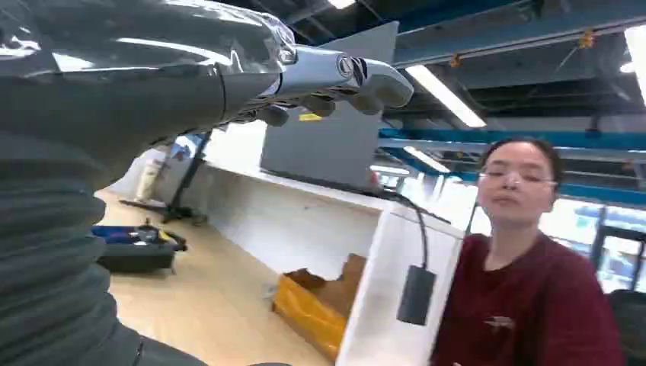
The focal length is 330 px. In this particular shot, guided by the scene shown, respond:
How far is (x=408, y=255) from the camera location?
1.575 ft

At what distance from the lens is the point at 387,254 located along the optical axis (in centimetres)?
46.0

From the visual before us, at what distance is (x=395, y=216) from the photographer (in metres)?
0.457
